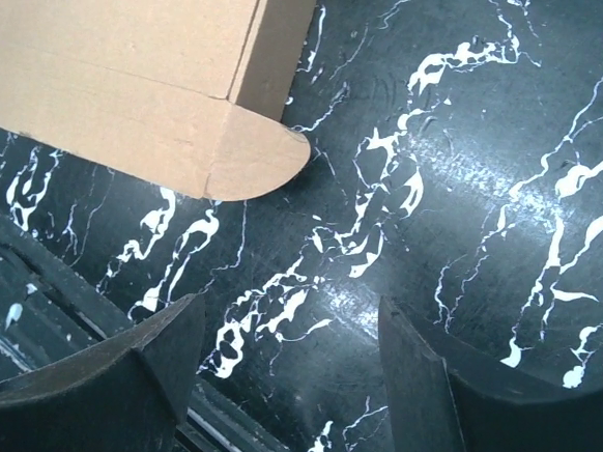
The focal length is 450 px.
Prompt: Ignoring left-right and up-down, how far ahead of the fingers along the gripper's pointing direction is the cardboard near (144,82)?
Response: Roughly 18 cm ahead of the tips.

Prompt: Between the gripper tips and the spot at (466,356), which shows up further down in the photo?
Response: In the photo, the spot at (466,356) appears further down.

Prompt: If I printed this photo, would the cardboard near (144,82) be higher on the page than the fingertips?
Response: Yes.

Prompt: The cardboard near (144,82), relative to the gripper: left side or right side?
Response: Confirmed: left.

